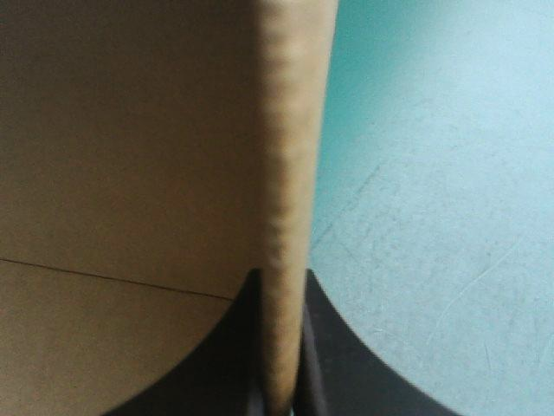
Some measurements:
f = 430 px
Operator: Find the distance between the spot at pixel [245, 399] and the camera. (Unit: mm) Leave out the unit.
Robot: 62
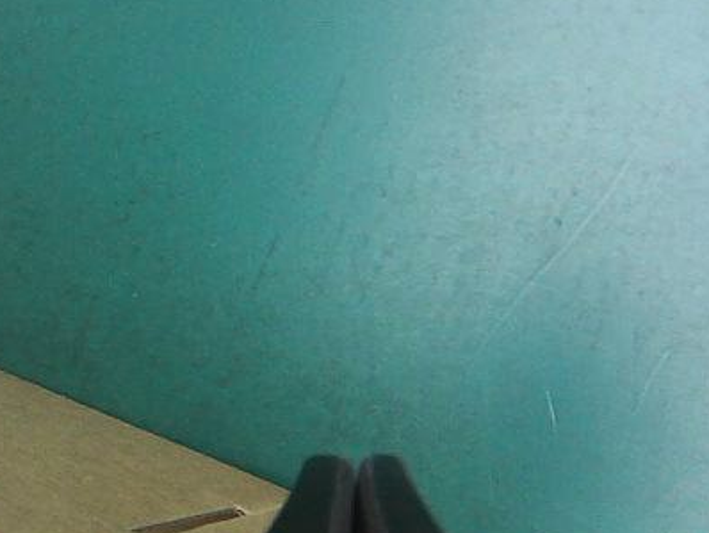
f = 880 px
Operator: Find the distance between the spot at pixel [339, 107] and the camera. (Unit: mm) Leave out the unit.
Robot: 281
